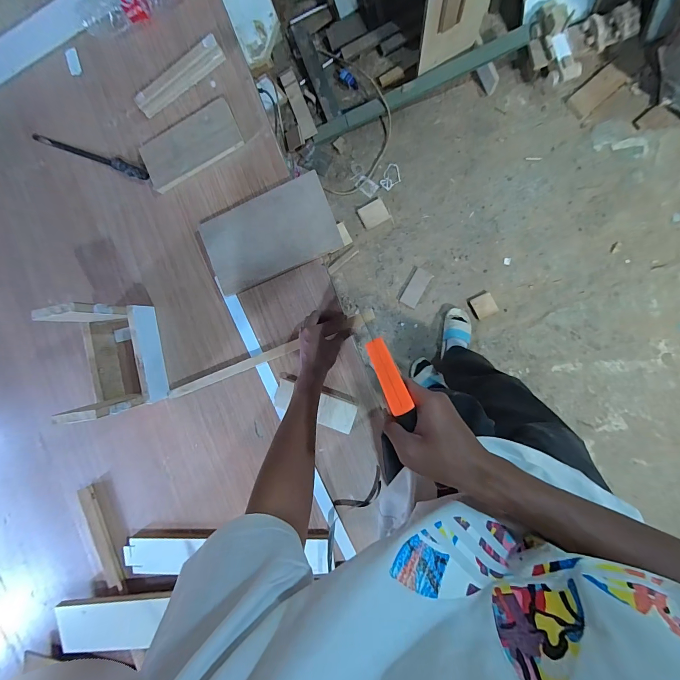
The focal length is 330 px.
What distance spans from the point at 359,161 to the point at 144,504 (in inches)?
53.24

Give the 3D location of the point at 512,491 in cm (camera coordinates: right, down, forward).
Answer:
(15.1, 13.3, 28.8)

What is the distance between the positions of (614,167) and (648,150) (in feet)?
0.39

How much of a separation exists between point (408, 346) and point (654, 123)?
1156 mm

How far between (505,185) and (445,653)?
143.0cm

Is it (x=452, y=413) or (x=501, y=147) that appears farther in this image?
(x=501, y=147)

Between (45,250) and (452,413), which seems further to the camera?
(45,250)

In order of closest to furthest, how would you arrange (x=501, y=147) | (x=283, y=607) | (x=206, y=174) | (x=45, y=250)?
(x=283, y=607)
(x=206, y=174)
(x=45, y=250)
(x=501, y=147)

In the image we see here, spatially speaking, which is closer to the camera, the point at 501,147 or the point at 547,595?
the point at 547,595

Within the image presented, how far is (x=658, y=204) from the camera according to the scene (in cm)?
116.8

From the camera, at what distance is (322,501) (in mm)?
668

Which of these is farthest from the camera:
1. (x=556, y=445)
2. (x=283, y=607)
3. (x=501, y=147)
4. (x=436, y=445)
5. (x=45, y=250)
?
(x=501, y=147)

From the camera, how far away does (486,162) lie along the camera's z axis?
1.26 m

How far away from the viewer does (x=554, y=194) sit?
1240 mm

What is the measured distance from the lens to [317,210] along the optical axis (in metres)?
0.61

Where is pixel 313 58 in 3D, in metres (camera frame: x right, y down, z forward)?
(-0.105, -1.101, 1.284)

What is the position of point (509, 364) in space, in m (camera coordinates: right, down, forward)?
(0.665, 0.096, 1.293)

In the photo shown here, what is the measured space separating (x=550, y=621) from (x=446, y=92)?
1544 millimetres

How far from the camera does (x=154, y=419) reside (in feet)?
2.37

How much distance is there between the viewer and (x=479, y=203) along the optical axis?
1275mm

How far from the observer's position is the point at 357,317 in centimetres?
137.7

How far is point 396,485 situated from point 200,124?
2.434 feet

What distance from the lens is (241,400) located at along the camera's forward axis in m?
0.69
